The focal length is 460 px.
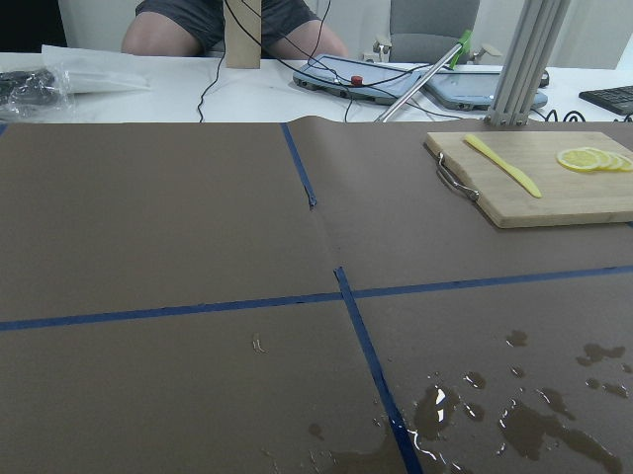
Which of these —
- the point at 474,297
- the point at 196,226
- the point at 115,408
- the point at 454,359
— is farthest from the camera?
the point at 196,226

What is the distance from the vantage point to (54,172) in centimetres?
55.9

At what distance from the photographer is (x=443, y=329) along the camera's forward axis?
410 mm

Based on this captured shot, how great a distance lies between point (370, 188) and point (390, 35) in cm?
197.3

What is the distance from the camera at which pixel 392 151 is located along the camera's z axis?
2.250ft

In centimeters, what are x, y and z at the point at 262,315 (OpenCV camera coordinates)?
(-4.8, 6.7, 40.4)

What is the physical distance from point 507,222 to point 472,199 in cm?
6.4

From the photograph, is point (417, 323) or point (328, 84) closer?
point (417, 323)

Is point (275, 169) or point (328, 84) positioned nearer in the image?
point (275, 169)

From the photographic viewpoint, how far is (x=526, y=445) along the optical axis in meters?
0.33

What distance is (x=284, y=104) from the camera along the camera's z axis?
3.526 ft

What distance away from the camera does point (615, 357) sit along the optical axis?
399 mm

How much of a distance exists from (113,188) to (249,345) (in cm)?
28.9

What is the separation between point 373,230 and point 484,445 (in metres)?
0.26

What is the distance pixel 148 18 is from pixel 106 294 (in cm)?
118.9

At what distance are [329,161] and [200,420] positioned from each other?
0.41 meters

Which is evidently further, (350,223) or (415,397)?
(350,223)

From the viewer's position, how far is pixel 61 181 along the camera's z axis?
545 millimetres

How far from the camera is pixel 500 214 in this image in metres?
0.54

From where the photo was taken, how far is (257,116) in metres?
1.01

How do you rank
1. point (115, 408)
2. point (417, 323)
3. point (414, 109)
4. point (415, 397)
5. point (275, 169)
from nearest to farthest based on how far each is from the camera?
point (115, 408)
point (415, 397)
point (417, 323)
point (275, 169)
point (414, 109)

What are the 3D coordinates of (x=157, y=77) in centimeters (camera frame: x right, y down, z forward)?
(-39.5, -40.3, 114.1)

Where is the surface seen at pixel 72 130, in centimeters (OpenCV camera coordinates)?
(-34.5, -15.4, 64.8)
